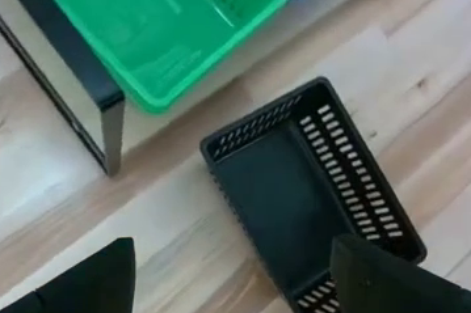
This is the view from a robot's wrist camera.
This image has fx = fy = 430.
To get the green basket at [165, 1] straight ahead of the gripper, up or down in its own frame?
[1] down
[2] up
[2] up
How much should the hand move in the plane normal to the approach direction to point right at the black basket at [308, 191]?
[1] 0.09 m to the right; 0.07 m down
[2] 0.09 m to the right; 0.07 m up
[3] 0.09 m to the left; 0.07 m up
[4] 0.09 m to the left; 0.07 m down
[1] 0.09 m to the right; 0.07 m down
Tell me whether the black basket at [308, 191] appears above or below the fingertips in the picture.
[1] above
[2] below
[1] above
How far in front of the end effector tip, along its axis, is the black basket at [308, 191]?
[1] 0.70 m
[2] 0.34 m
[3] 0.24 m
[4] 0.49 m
[3] 0.24 m
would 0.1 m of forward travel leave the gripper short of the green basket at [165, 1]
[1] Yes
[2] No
[1] Yes
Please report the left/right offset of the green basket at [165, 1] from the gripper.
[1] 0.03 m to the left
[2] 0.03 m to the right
[1] 0.03 m to the left
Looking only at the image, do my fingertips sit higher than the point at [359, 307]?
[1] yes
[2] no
[1] yes
